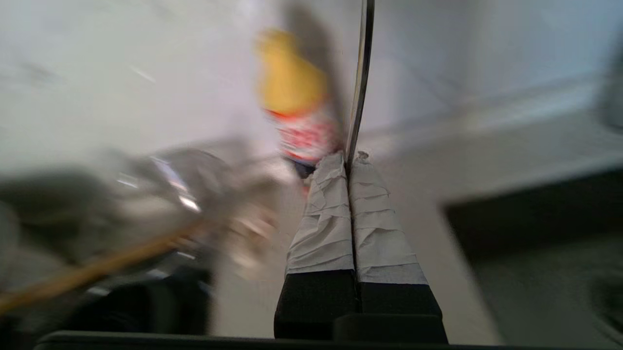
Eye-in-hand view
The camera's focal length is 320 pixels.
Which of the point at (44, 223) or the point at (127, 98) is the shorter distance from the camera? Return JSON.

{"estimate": "point at (127, 98)"}

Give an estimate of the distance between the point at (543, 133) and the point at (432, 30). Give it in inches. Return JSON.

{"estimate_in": 8.7}

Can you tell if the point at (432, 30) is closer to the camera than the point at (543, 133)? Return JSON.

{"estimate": true}

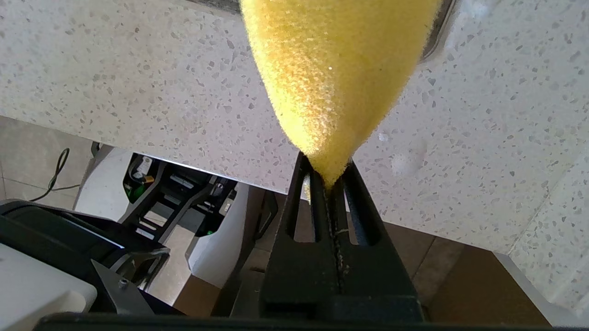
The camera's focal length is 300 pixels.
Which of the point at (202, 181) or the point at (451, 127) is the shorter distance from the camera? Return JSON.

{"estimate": "point at (451, 127)"}

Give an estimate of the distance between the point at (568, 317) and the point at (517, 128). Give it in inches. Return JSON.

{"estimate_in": 4.4}

